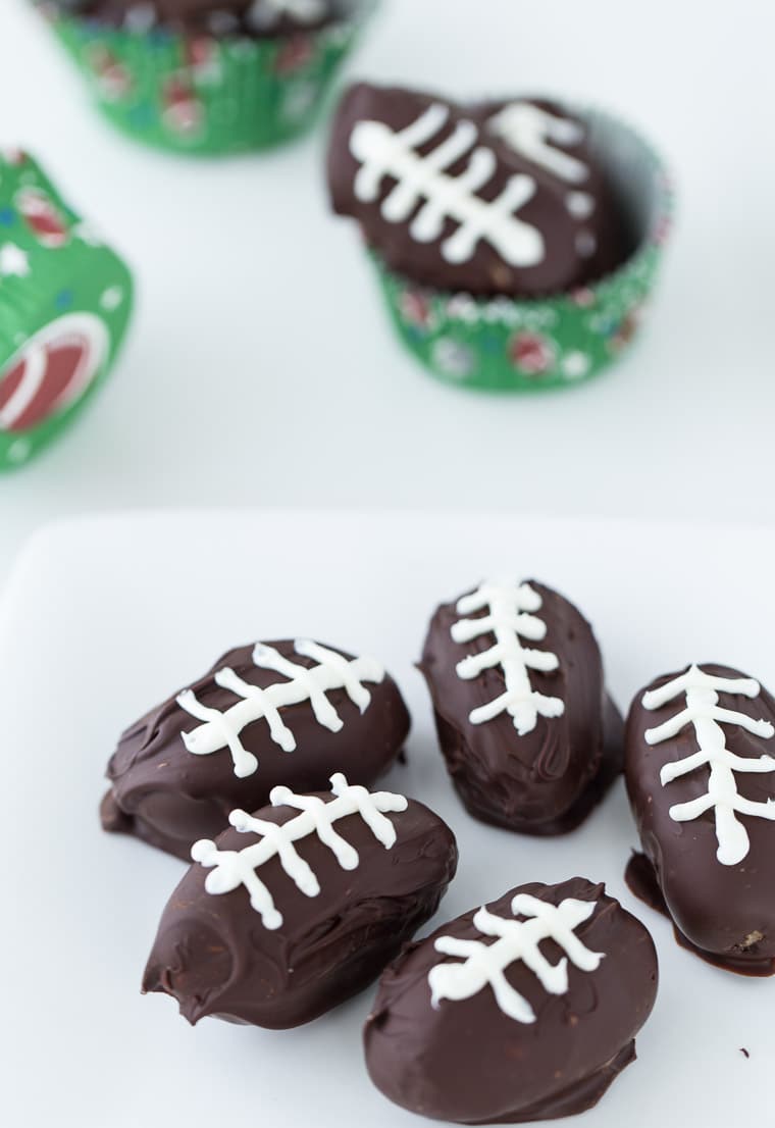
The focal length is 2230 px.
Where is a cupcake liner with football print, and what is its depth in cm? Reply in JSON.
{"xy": [550, 320], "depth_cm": 45.4}
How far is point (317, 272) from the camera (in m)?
0.517
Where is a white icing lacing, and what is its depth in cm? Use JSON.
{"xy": [293, 833], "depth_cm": 33.5}
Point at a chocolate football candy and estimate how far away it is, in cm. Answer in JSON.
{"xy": [299, 905], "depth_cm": 33.1}
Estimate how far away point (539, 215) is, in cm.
44.7
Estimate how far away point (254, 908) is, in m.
0.330
